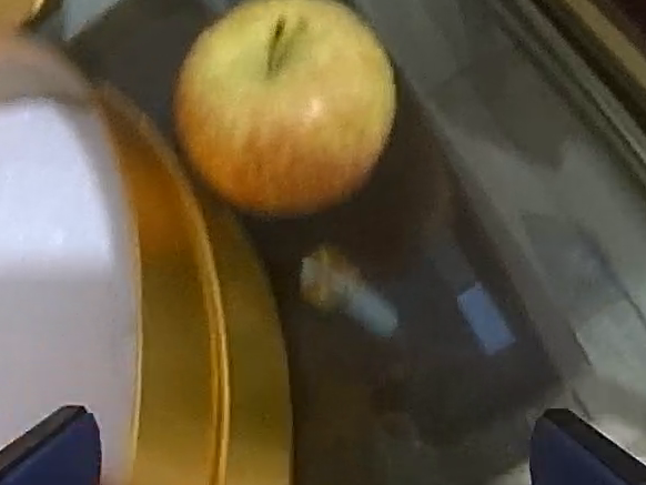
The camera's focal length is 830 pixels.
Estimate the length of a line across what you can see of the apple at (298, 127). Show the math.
True size ≈ 7.9 cm
Edges: (226, 12), (344, 200)
Size in the image = √((344 − 226)² + (200 − 12)²) = 222 px
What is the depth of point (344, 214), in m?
0.315
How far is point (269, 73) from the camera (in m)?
0.270
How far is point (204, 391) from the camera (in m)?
0.224
